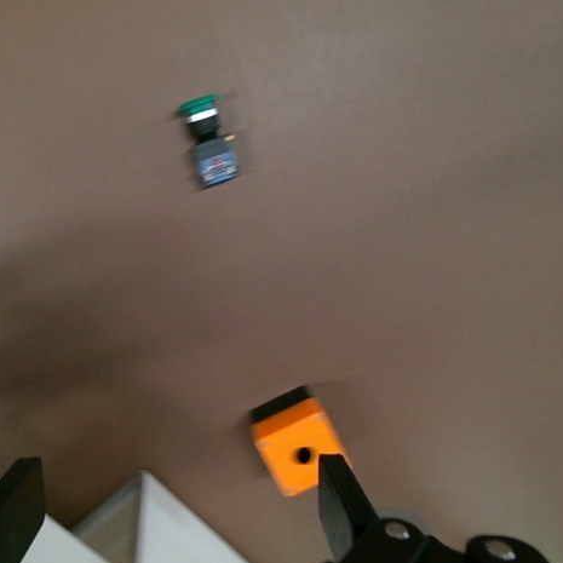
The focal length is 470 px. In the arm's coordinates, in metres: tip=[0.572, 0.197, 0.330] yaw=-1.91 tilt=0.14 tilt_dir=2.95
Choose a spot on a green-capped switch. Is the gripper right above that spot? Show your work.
Green-capped switch: pixel (210, 139)
Spot straight below the gripper: (191, 268)
Error right in the picture ≈ 0.021 m
Error up in the picture ≈ 0.128 m
Picture right, in the arm's axes = (cos(yaw), sin(yaw)) = (cos(-1.91), sin(-1.91)) = (-0.333, -0.943)
Picture up, in the arm's axes = (-sin(yaw), cos(yaw)) = (0.943, -0.333)
Move = error right * picture right + error up * picture up = 0.021 * (-0.333, -0.943) + 0.128 * (0.943, -0.333) = (0.114, -0.062) m
Goal = tip + move = (0.572, 0.197) + (0.114, -0.062) = (0.686, 0.135) m
Distance to move = sqrt(0.114^2 + (-0.062)^2) = 0.130 m
Lined up (within 0.02 m)? 0.130 >= 0.02, so no
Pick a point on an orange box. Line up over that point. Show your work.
Orange box: pixel (297, 449)
Spot straight below the gripper: (191, 268)
Error right in the picture ≈ 0.108 m
Error up in the picture ≈ -0.185 m
Picture right, in the arm's axes = (cos(yaw), sin(yaw)) = (cos(-1.91), sin(-1.91)) = (-0.333, -0.943)
Picture up, in the arm's axes = (-sin(yaw), cos(yaw)) = (0.943, -0.333)
Move = error right * picture right + error up * picture up = 0.108 * (-0.333, -0.943) + (-0.185) * (0.943, -0.333) = (-0.210, -0.040) m
Goal = tip + move = (0.572, 0.197) + (-0.210, -0.040) = (0.362, 0.157) m
Distance to move = sqrt((-0.210)^2 + (-0.040)^2) = 0.214 m
Lined up to begin with (within 0.02 m)? 0.214 >= 0.02, so no
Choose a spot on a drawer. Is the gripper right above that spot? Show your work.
Drawer: pixel (147, 534)
Spot straight below the gripper: (191, 268)
Error right in the picture ≈ -0.047 m
Error up in the picture ≈ -0.239 m
Picture right, in the arm's axes = (cos(yaw), sin(yaw)) = (cos(-1.91), sin(-1.91)) = (-0.333, -0.943)
Picture up, in the arm's axes = (-sin(yaw), cos(yaw)) = (0.943, -0.333)
Move = error right * picture right + error up * picture up = -0.047 * (-0.333, -0.943) + (-0.239) * (0.943, -0.333) = (-0.210, 0.124) m
Goal = tip + move = (0.572, 0.197) + (-0.210, 0.124) = (0.362, 0.321) m
Distance to move = sqrt((-0.210)^2 + 0.124^2) = 0.244 m
Lined up (within 0.02 m)? 0.244 >= 0.02, so no
